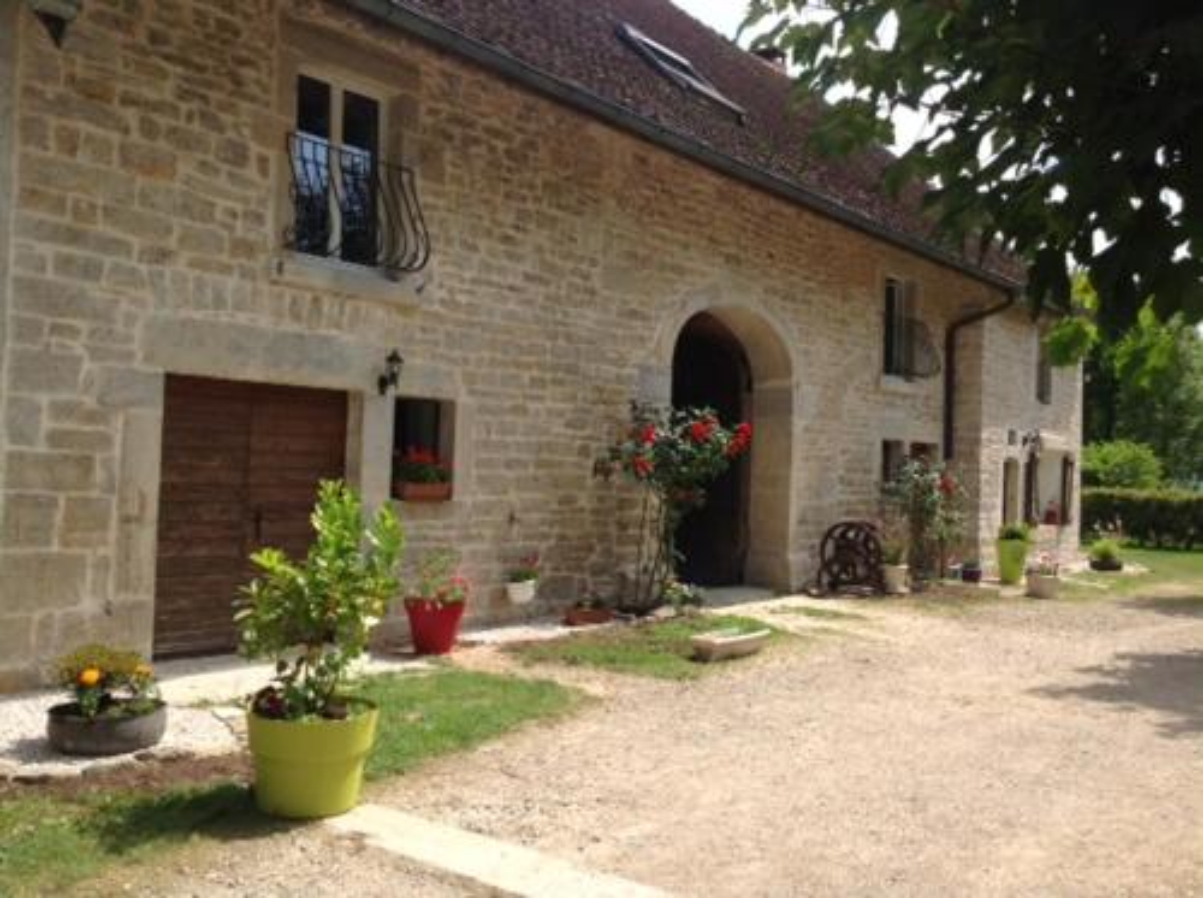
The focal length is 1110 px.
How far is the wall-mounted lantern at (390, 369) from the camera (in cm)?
790.2
